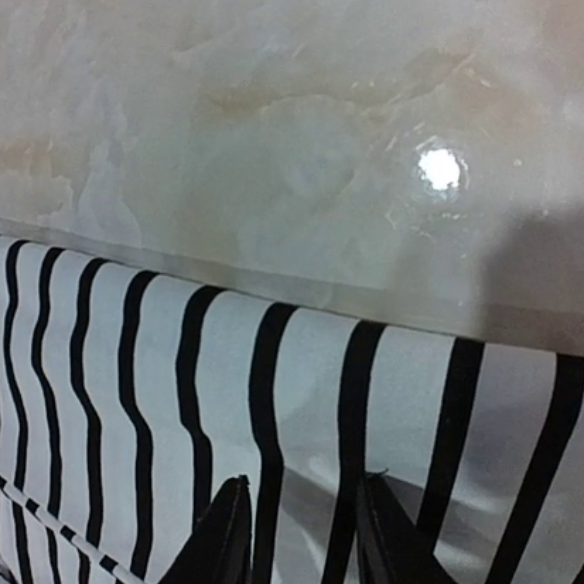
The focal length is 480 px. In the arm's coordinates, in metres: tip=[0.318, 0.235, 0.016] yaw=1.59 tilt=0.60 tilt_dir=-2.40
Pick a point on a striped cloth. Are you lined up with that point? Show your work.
Striped cloth: at (71, 399)
Where the gripper would land if lowered vertically: (309, 492)
Gap right in the picture ≈ -0.076 m
Gap up in the picture ≈ 0.010 m
Picture right, in the arm's axes = (cos(yaw), sin(yaw)) = (cos(1.59), sin(1.59)) = (-0.019, 1.000)
Picture up, in the arm's axes = (-sin(yaw), cos(yaw)) = (-1.000, -0.019)
Move = gap right × picture right + gap up × picture up = -0.076 × (-0.019, 1.000) + 0.010 × (-1.000, -0.019) = (-0.009, -0.076) m
New position = tip + move = (0.318, 0.235) + (-0.009, -0.076) = (0.309, 0.159) m
Distance to move = √((-0.009)² + (-0.076)²) = 0.077 m
Lined up (within 0.02 m)? 0.077 ≥ 0.02, so no
